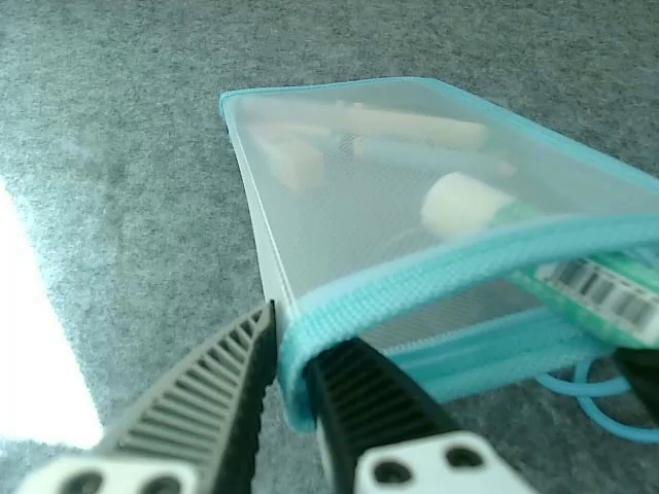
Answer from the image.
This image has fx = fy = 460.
Q: The small eraser located at (292, 159) is less than 10 cm from camera, true? Reply YES or NO.
A: NO.
Q: The point at (196, 159) is less than 30 cm from camera, true? Reply YES or NO.
A: YES.
Q: The point at (49, 230) is less than 30 cm from camera, true? Reply YES or NO.
A: YES.
Q: The point at (61, 266) is less than 9 cm from camera, true? Reply YES or NO.
A: NO.
Q: The point at (573, 30) is less than 55 cm from camera, true? Reply YES or NO.
A: YES.
Q: The point at (144, 306) is less than 10 cm from camera, true? Reply YES or NO.
A: NO.
Q: does the point at (212, 100) sit closer to the lens than the point at (414, 437) does
Reply YES or NO.
A: NO.
